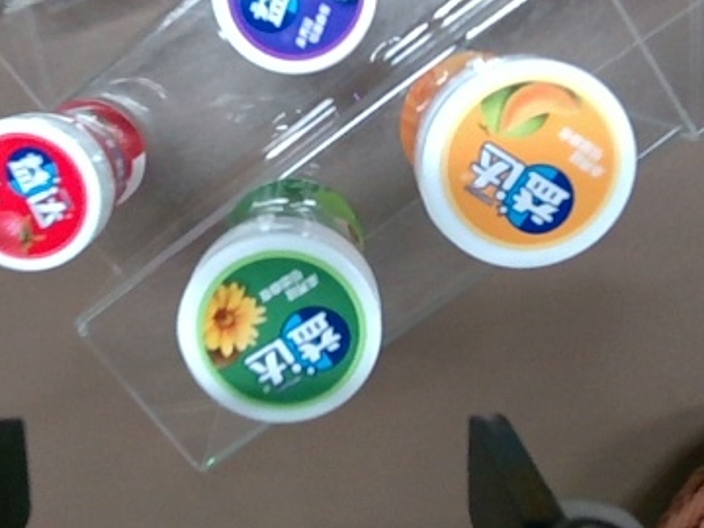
Say someone nudges the orange gum at (x=527, y=159) straight toward the middle of the picture. Would it slide left or right?
[a] right [b] left
[b]
To approach the green gum at (x=278, y=321) from the side away from the red gum at (x=36, y=186), do I come in from the left or right, in the camera view?
[a] right [b] left
[a]
With y measured upward from the image's bottom edge, is the y of the green gum at (x=278, y=321) less than the y of the orange gum at (x=527, y=159)?
[a] yes [b] no
[a]
If the camera photo were rotated 180 degrees, which side of the orange gum at (x=527, y=159) would the green gum at (x=278, y=321) appear on: left or right?
[a] right [b] left
[a]
Calling sorted(objects, key=lambda o: o.y) on pixel coordinates with y pointing down, which is last, the red gum at (x=36, y=186) or the green gum at (x=278, y=321)?
[a] the red gum [b] the green gum
[b]
